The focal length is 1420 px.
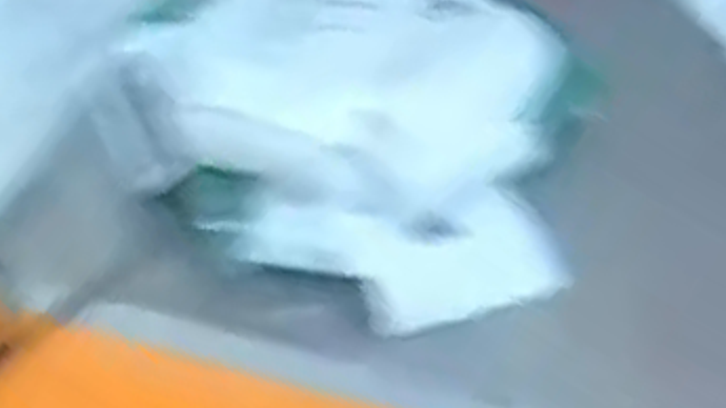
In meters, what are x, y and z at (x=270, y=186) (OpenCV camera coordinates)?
(-0.038, -0.007, 0.588)

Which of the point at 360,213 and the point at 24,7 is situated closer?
the point at 360,213

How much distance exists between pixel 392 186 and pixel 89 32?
0.17m

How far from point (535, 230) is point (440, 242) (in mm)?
41

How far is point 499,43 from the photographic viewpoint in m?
0.62

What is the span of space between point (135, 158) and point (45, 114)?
2.09 inches

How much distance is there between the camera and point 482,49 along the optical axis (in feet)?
2.00

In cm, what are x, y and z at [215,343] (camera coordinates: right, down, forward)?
(-5.8, 5.5, 55.6)

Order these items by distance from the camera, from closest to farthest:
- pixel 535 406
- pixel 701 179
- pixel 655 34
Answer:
1. pixel 535 406
2. pixel 701 179
3. pixel 655 34

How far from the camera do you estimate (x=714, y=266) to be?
0.60 metres

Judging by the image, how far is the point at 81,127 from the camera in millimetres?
614

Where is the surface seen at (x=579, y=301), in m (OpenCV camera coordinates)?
(0.089, 0.040, 0.589)

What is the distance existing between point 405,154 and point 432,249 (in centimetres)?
4.1

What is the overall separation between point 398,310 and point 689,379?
0.12m

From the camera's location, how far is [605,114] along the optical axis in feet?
2.10

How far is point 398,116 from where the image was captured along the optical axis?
585mm

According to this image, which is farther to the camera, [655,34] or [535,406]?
[655,34]

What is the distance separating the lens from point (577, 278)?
0.59 m

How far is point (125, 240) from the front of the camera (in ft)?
1.91

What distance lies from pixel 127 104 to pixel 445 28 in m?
0.14

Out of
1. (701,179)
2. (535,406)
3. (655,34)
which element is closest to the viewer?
(535,406)

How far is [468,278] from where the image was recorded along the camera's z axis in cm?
58.9

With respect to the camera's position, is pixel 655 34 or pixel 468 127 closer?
pixel 468 127
